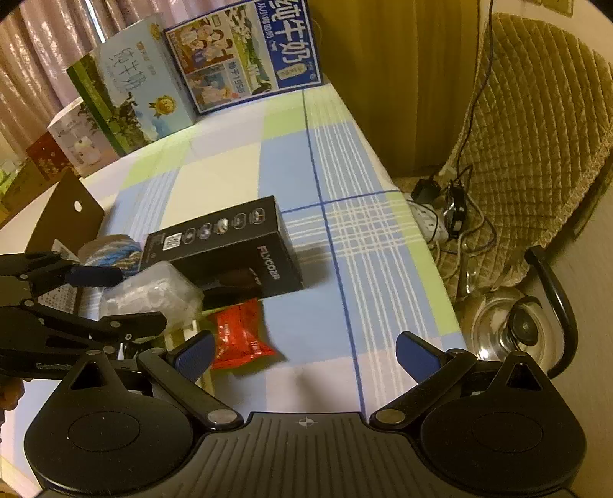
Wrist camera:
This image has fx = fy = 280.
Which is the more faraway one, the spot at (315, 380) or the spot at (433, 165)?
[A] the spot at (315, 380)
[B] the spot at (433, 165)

B

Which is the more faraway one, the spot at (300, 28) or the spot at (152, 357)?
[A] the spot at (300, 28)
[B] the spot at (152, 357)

A

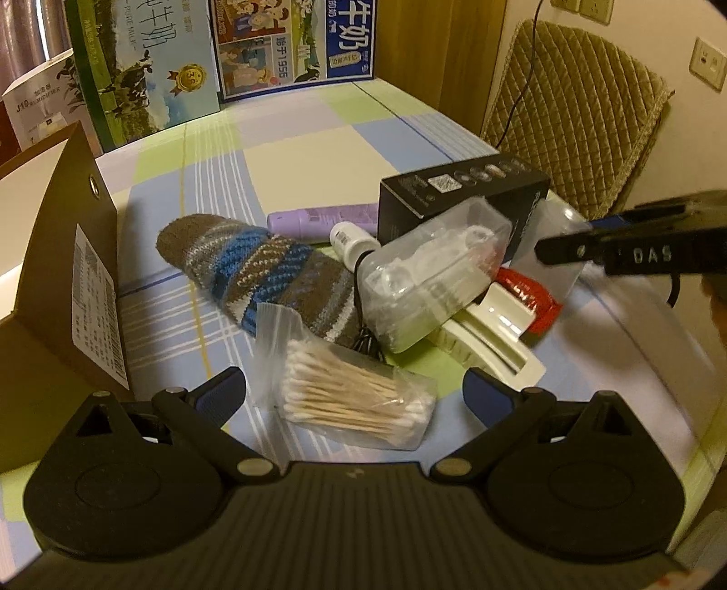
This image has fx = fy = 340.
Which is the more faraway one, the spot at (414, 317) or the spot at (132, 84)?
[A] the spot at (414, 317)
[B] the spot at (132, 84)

B

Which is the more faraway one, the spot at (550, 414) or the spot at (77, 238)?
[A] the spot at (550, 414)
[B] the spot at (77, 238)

B

